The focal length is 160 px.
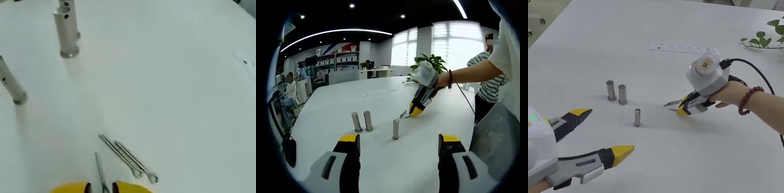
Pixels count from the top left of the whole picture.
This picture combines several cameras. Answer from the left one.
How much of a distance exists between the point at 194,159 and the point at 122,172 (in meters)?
0.074

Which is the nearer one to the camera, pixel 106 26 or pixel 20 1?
pixel 106 26

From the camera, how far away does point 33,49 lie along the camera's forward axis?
19.7 cm

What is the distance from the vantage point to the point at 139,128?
0.152 meters

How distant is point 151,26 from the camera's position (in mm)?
261

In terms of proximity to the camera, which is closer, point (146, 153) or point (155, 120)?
point (146, 153)

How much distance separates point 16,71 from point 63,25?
3.45 inches

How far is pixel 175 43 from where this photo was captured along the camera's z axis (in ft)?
0.792

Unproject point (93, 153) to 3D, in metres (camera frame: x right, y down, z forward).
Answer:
(-0.029, 0.050, 0.132)

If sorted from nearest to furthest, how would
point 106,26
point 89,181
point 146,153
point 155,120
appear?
point 89,181, point 146,153, point 155,120, point 106,26

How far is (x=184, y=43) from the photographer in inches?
9.77

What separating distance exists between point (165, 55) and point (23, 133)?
20.1cm

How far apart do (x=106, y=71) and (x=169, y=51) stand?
10.3 centimetres

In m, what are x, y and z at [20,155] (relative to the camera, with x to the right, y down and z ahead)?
(-0.098, 0.054, 0.117)

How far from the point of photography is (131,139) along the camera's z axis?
0.475ft

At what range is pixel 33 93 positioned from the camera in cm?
15.6

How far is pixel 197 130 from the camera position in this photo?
16.1 centimetres
